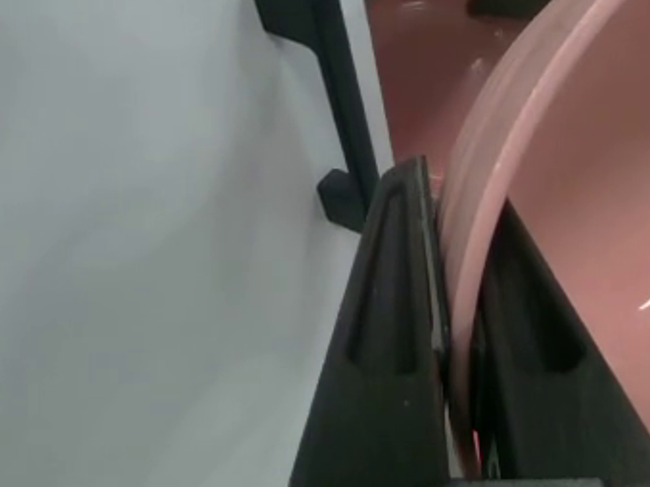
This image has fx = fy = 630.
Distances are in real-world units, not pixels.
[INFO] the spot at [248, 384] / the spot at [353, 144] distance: 11.5 cm
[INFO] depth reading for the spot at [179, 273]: 21.1 cm
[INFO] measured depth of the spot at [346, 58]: 19.8 cm
